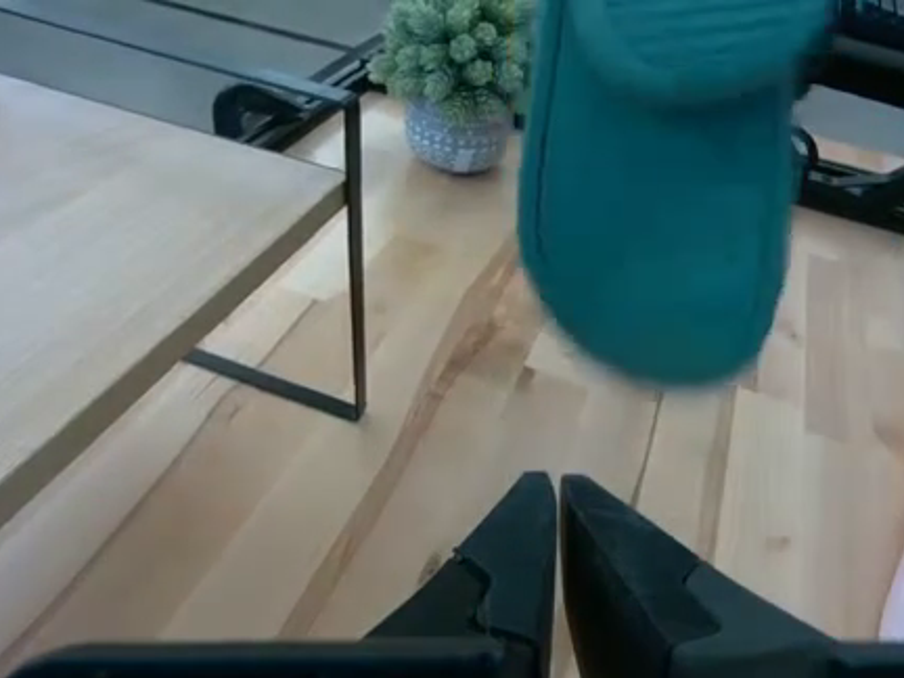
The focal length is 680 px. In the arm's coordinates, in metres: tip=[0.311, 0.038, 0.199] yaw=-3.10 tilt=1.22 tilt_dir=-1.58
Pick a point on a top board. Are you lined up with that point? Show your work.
Top board: at (9, 273)
Going straight down, the gripper lands: below the image
Gap right in the image ~ -0.156 m
Gap up in the image ~ 0.109 m
Image right, in the arm's axes = (cos(yaw), sin(yaw)) = (cos(-3.10), sin(-3.10)) = (-0.999, -0.042)
Image up, in the arm's axes = (-sin(yaw), cos(yaw)) = (0.042, -0.999)
Move = gap right * image right + gap up * image up = -0.156 * (-0.999, -0.042) + 0.109 * (0.042, -0.999) = (0.160, -0.102) m
Target = tip + move = (0.311, 0.038) + (0.160, -0.102) = (0.471, -0.064) m
Distance to move = sqrt(0.160**2 + (-0.102)**2) = 0.190 m
Lined up (within 0.02 m)? 0.190 >= 0.02, so no
